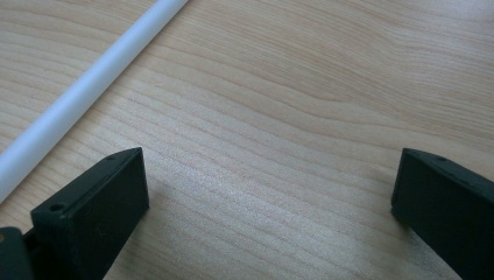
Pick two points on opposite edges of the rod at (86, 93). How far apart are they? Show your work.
True size: about 1.2 cm
Endpoints: (74, 83), (94, 101)
Size in pixels = sqrt((94 - 74)^2 + (101 - 83)^2) = 27 px
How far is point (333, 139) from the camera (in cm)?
10.7
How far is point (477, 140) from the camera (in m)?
0.105
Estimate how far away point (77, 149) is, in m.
0.107
